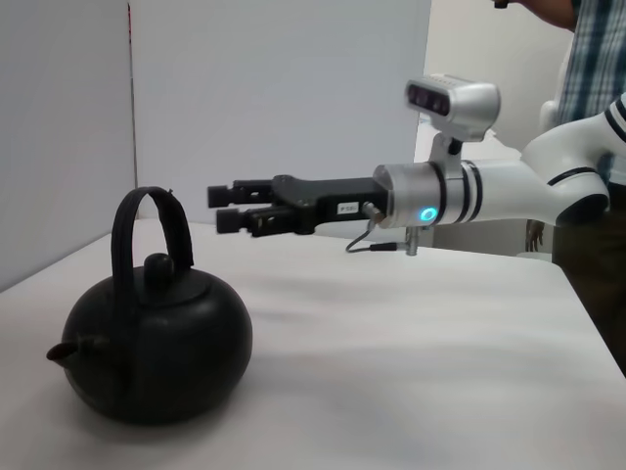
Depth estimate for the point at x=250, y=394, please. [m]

0.459 meters.

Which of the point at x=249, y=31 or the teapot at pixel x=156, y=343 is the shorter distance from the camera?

The teapot at pixel x=156, y=343.

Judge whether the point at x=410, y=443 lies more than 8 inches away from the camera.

Yes.

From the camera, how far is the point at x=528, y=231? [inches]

84.4 inches.

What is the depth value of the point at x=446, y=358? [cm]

52.5 centimeters.

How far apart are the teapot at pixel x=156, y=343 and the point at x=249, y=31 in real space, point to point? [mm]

533 millimeters.

